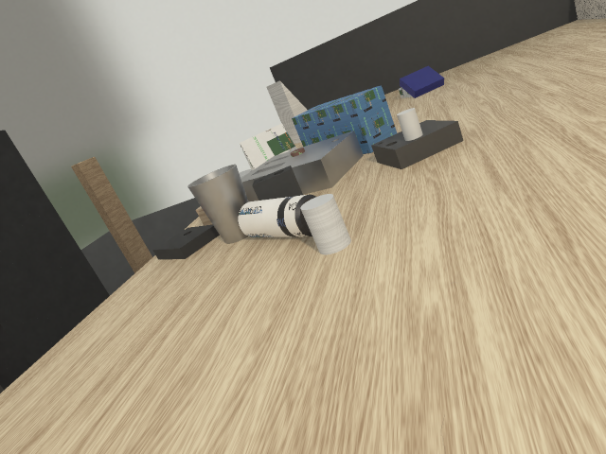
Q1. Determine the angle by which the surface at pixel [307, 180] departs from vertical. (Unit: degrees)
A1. 0 degrees

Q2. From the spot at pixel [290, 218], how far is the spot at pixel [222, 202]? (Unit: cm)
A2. 14 cm

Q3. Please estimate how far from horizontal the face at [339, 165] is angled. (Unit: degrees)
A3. 90 degrees

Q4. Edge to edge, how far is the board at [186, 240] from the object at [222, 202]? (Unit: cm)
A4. 4 cm

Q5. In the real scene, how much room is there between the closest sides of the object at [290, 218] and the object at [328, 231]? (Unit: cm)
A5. 3 cm

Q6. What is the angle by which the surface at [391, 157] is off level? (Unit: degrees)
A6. 90 degrees

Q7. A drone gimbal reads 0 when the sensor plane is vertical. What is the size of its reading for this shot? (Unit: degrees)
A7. 18 degrees

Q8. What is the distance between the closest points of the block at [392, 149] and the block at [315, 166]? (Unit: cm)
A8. 6 cm

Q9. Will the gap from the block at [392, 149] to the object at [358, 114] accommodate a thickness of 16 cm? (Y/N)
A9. N

